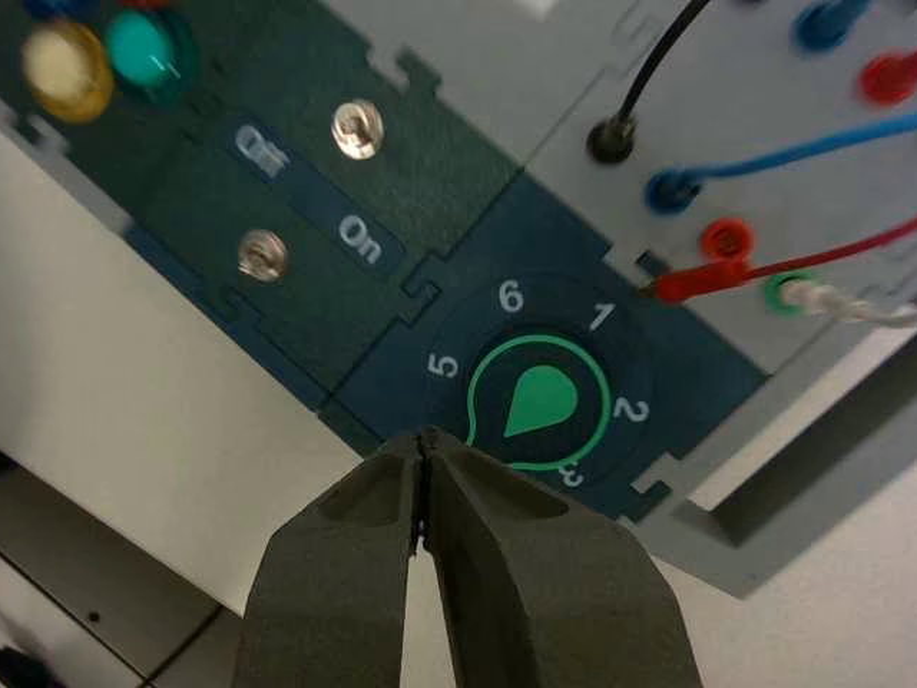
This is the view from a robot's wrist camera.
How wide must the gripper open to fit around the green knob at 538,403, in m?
0.020 m
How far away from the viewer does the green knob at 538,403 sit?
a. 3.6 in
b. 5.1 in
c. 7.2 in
c
